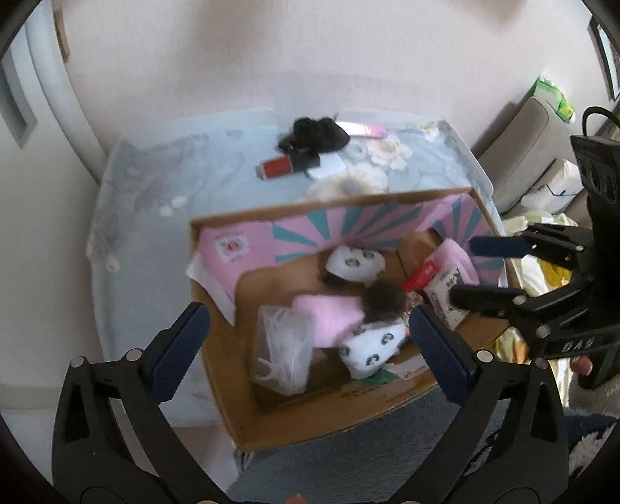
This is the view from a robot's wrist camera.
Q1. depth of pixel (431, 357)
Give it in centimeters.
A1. 8.2 cm

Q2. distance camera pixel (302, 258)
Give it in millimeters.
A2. 270 mm

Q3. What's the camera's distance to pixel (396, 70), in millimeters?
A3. 291 mm

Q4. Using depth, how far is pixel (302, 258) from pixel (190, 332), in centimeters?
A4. 19.1 cm

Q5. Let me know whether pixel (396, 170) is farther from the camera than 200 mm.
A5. Yes

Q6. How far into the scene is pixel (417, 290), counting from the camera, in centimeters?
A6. 24.5 cm

